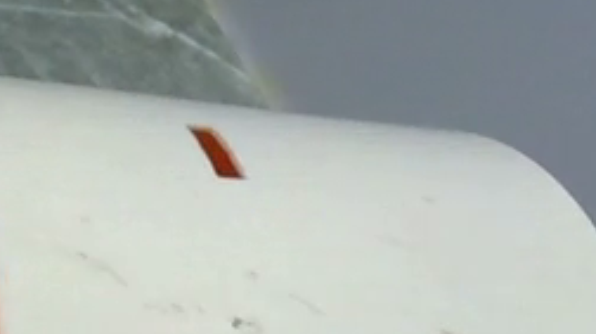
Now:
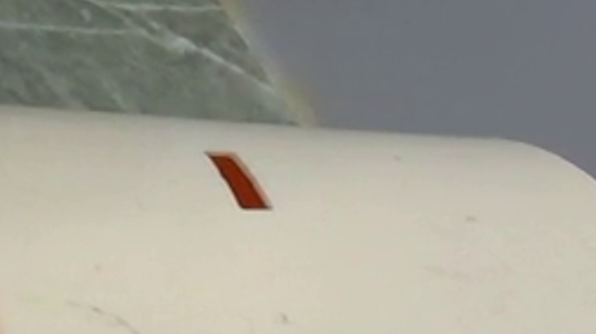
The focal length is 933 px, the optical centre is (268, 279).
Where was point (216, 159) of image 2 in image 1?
[196, 133]
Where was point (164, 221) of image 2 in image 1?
[146, 184]
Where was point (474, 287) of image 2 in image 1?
[426, 258]
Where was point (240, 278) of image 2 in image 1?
[214, 238]
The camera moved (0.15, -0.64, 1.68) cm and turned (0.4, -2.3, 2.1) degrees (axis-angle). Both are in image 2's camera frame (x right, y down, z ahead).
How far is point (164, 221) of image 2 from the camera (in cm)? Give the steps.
In image 1: (146, 184)
Lens distortion: small
Without the rotation = (146, 184) rotated by (-0.4, 2.3, -2.1) degrees = (181, 195)
Shift in y = 195 - 221 = -26 px
Pixels from centre = 195 - 279 = -84 px
Depth = (focal length × move down - pixels from centre × move ahead) / shift = (933 × (-0.64) - (-84) × 1.68) / (-26) = (-597.12 - (-141.12)) / (-26) = -456 / (-26) = 17.5 cm
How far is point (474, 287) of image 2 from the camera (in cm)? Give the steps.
In image 1: (426, 258)
Lens distortion: small
Without the rotation = (426, 258) rotated by (-0.4, 2.3, -2.1) degrees = (464, 258)
Shift in y = 258 - 287 = -29 px
Pixels from centre = 258 - 279 = -21 px
Depth = (focal length × move down - pixels from centre × move ahead) / shift = (933 × (-0.64) - (-21) × 1.68) / (-29) = (-597.12 - (-35.28)) / (-29) = -561.84 / (-29) = 19.4 cm
